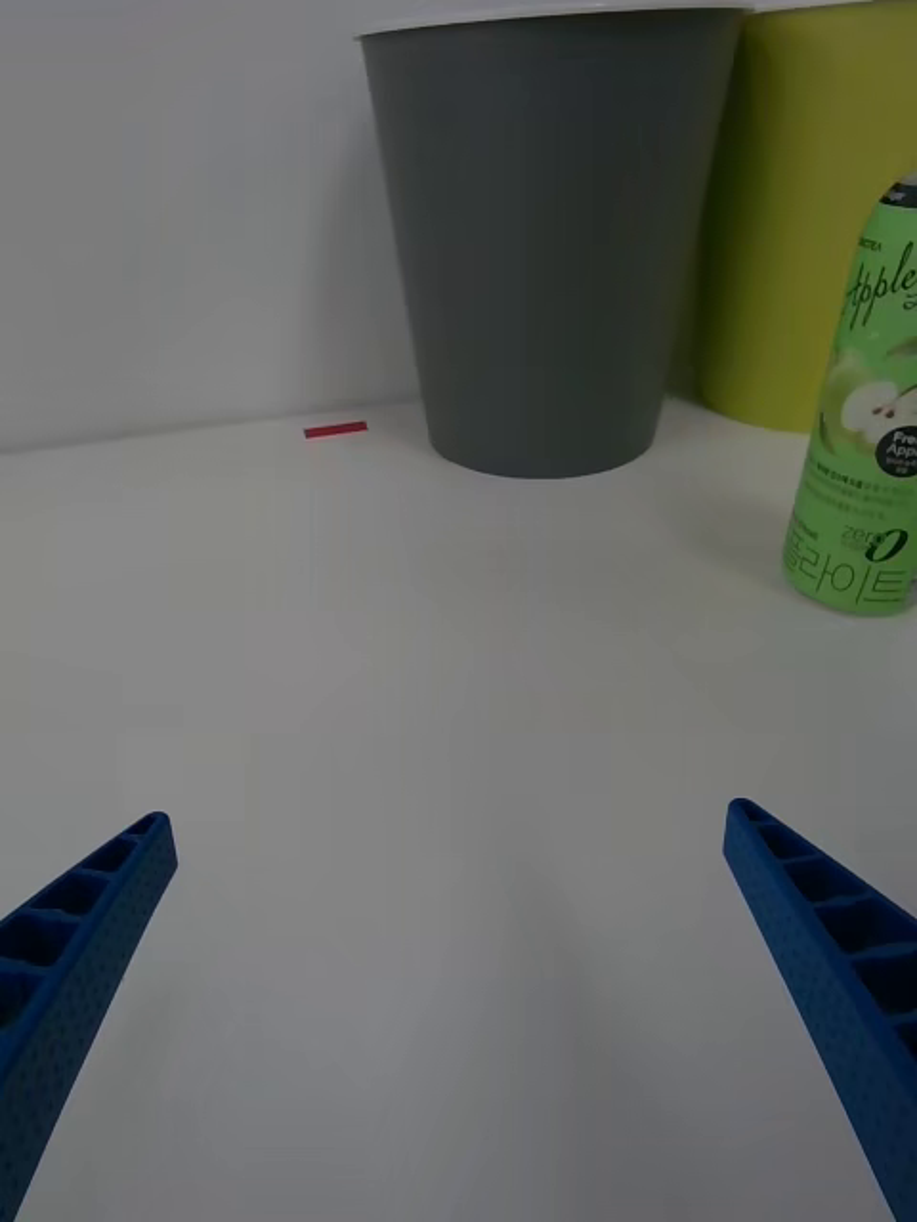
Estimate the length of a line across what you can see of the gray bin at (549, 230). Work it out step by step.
True size ~ 22.8 cm
Edges: (552, 14), (577, 475)
Apparent size = sqrt((577 - 552)**2 + (475 - 14)**2) = 462 px
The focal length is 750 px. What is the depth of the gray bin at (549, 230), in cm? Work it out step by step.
Distance = focal length * true size / apparent size = 750 * 22.8 / 462 = 37.0 cm
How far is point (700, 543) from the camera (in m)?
0.393
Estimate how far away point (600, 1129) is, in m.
0.174
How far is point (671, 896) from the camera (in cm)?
22.3
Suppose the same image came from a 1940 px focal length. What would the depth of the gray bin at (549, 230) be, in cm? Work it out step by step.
Distance = focal length * true size / apparent size = 1940 * 22.8 / 462 = 95.7 cm
